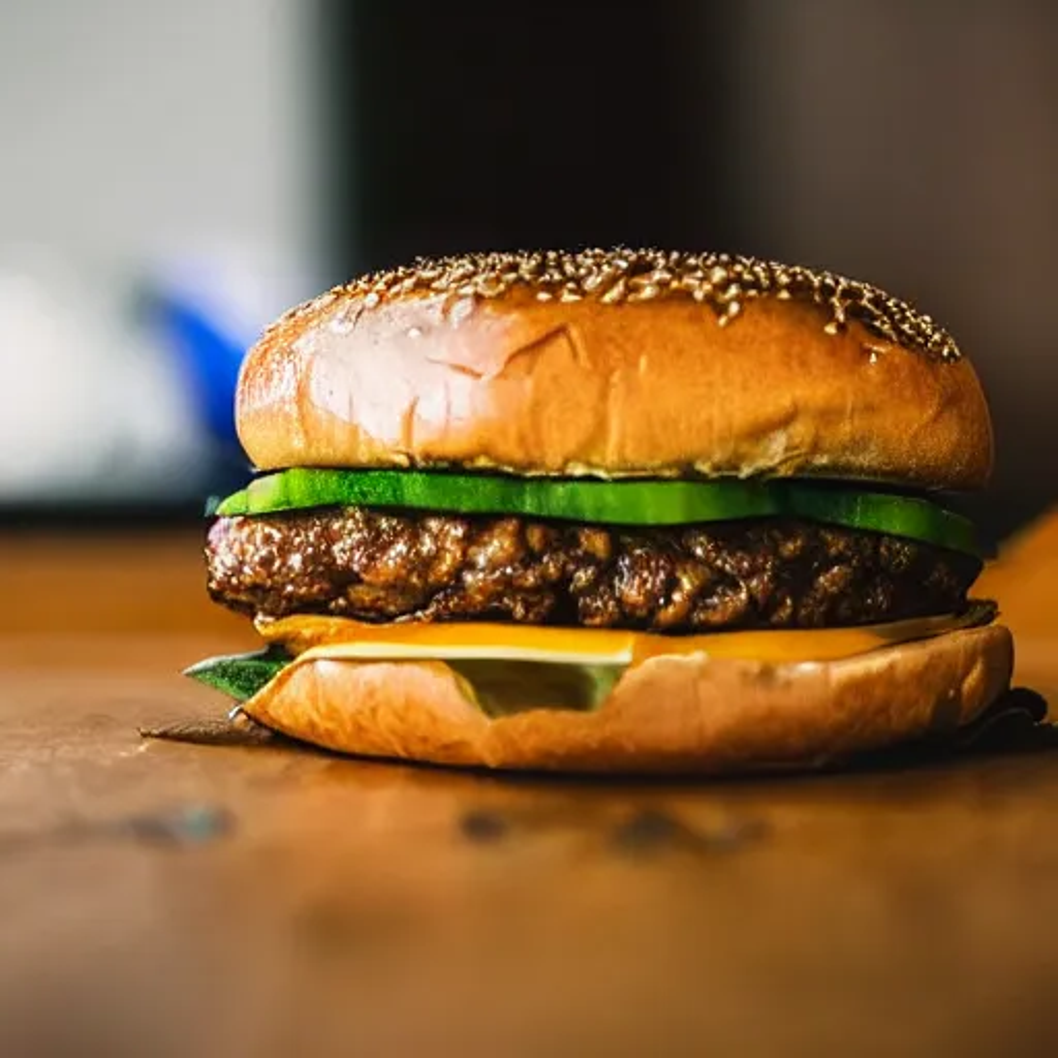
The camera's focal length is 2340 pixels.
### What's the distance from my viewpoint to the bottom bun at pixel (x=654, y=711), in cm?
32.4

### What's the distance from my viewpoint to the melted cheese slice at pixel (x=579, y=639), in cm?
32.8

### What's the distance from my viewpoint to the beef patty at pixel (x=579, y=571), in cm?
33.1

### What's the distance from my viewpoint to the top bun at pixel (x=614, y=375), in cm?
32.9

